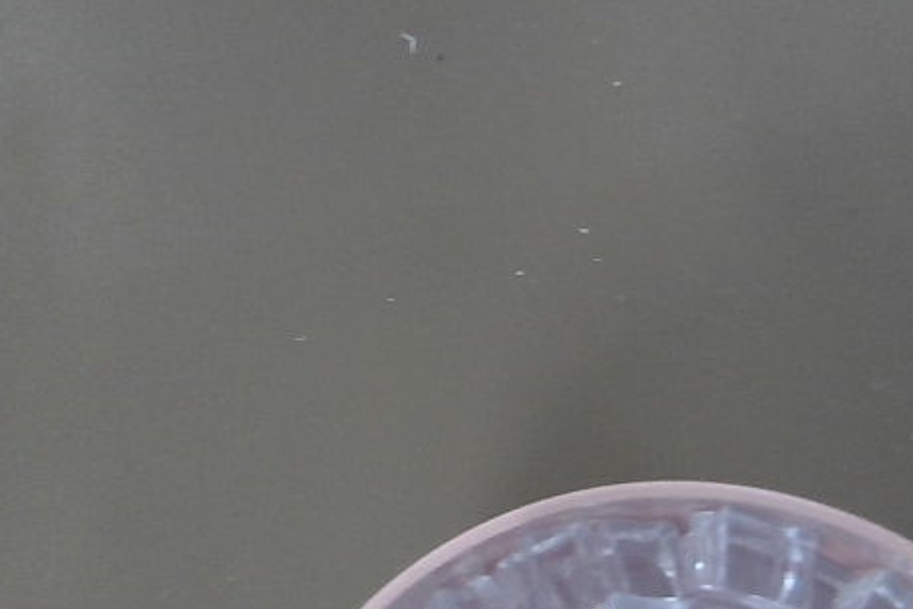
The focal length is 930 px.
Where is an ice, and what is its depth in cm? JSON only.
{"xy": [748, 560], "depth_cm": 21.2}
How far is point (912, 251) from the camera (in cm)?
29.1
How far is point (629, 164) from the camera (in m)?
0.298
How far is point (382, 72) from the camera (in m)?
0.304
